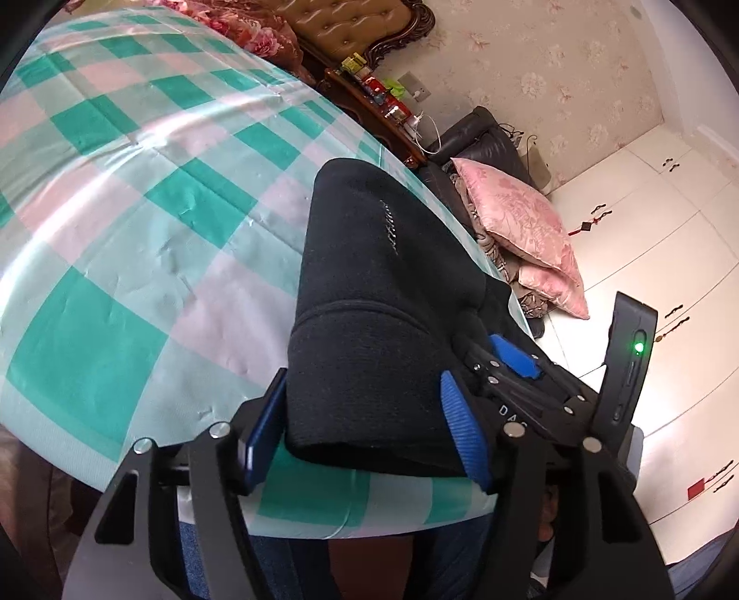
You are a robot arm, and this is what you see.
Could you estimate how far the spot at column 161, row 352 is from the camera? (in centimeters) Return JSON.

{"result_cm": 8.8}

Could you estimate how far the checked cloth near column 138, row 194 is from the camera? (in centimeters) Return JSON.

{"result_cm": 10.4}

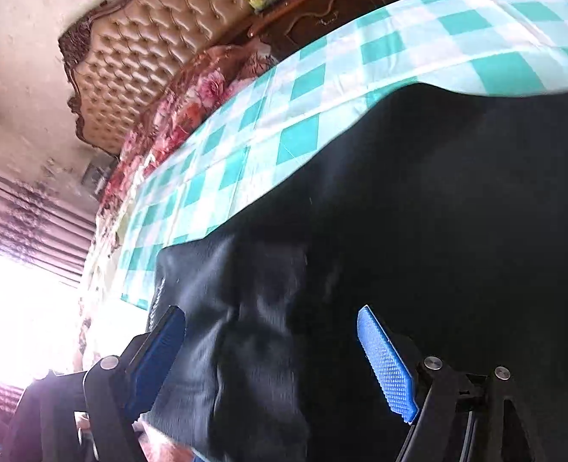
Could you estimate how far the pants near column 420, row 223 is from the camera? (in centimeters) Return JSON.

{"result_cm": 13.1}

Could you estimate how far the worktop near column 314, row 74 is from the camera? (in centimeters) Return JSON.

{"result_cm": 31.4}

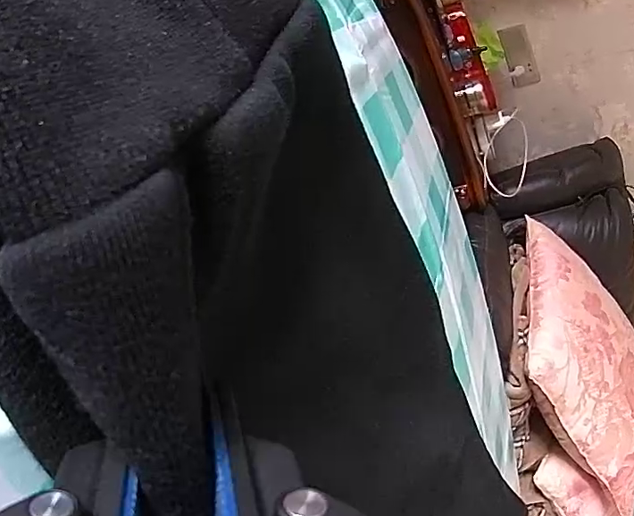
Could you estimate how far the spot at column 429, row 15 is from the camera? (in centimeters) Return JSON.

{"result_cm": 118.5}

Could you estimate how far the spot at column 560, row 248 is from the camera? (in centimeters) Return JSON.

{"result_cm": 125.0}

